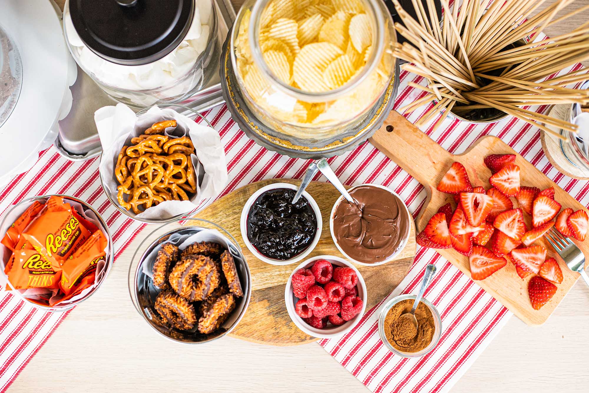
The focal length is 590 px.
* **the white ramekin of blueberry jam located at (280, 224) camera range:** 62.7 cm
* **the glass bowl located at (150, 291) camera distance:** 62.5 cm
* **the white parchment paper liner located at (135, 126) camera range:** 59.3 cm
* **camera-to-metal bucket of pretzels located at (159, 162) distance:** 58.2 cm
